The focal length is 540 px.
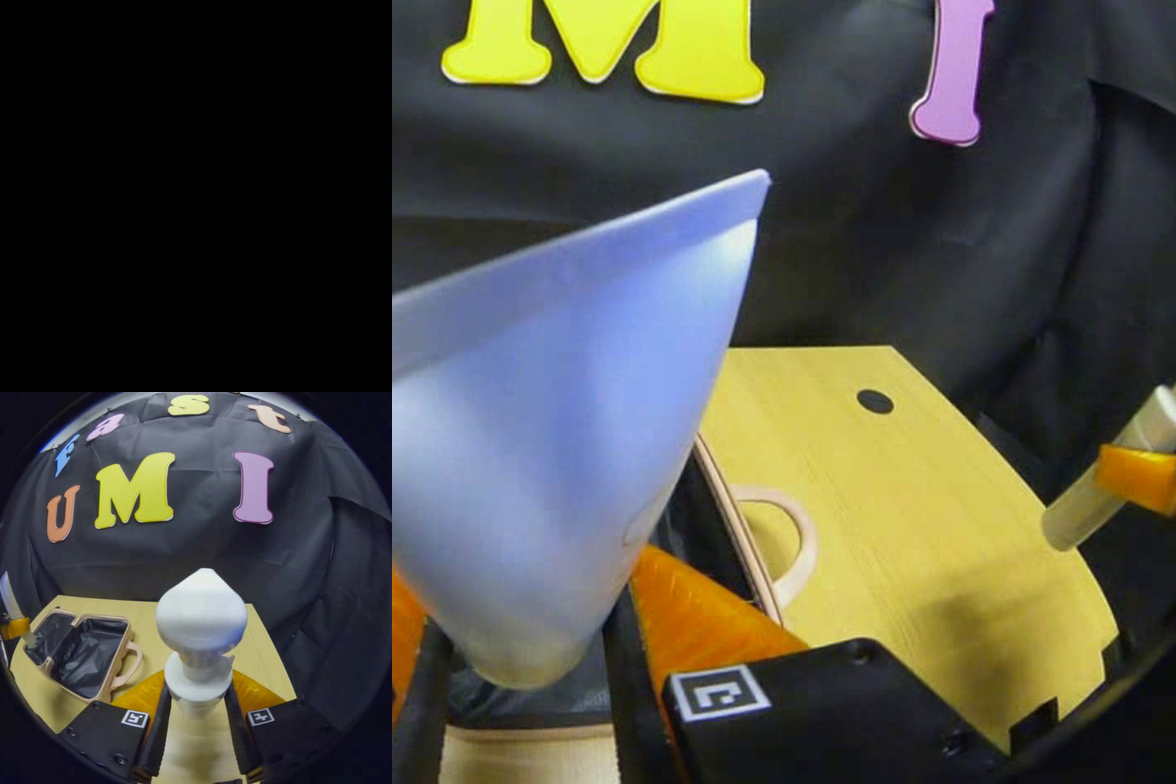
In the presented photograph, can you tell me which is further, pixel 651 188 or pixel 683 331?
pixel 651 188

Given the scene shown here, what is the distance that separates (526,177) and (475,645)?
496 mm

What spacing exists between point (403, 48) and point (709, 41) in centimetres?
31.2

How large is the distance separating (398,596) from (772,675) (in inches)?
3.24

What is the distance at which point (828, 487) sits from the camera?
0.522m

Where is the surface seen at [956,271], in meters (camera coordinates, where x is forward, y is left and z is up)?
(0.785, -0.286, 0.191)

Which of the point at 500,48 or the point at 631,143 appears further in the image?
the point at 631,143

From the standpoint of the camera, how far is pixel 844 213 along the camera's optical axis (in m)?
0.631

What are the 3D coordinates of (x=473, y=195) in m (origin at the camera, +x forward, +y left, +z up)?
(0.412, 0.293, 0.222)

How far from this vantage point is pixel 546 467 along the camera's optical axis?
59mm

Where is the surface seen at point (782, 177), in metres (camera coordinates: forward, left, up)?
(0.560, -0.015, 0.270)

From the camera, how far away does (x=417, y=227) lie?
0.402m

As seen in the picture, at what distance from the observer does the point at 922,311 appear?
0.803 meters

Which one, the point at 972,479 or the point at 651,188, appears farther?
the point at 972,479

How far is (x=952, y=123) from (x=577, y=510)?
0.751 m

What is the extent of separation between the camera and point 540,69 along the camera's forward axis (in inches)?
14.46

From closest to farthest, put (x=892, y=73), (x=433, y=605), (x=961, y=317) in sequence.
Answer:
(x=433, y=605) → (x=892, y=73) → (x=961, y=317)

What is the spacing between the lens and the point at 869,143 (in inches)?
23.08

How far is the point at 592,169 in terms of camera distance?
1.489 feet

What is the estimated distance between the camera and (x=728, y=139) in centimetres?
50.2

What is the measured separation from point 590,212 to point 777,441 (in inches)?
13.21

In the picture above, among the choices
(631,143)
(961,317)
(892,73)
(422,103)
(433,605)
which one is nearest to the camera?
(433,605)

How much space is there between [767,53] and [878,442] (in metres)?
0.496
